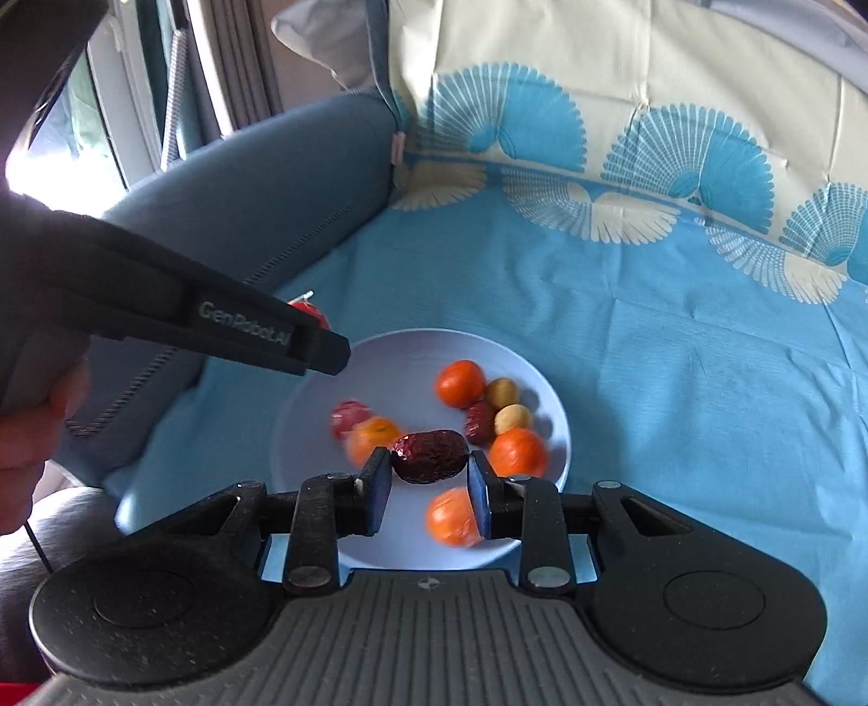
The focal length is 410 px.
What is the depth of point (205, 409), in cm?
29.8
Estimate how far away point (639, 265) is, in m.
0.415
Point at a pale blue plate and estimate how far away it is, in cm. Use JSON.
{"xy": [413, 353], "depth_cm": 32.3}
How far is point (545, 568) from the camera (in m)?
0.060
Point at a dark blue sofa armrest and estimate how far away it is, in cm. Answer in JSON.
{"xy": [244, 180], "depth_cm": 36.9}
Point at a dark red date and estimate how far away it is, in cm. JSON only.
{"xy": [432, 456], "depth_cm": 12.3}
